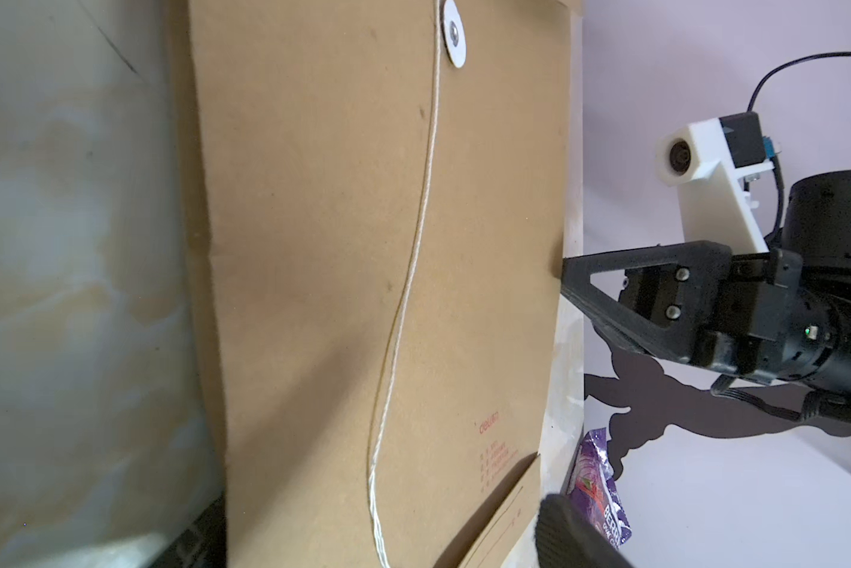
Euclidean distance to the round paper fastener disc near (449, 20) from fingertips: 6.2in
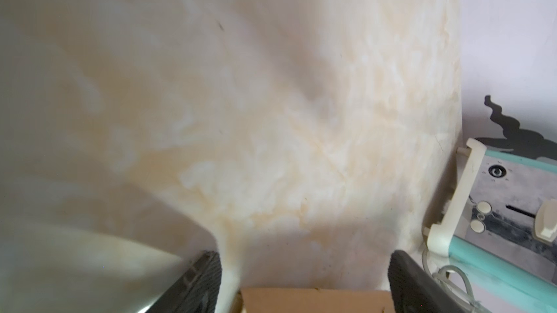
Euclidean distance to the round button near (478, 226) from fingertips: 12.2in
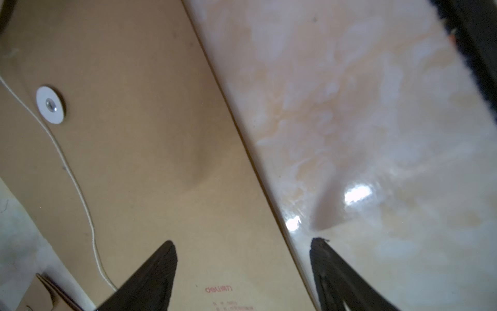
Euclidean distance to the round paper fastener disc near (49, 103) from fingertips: 6.4in
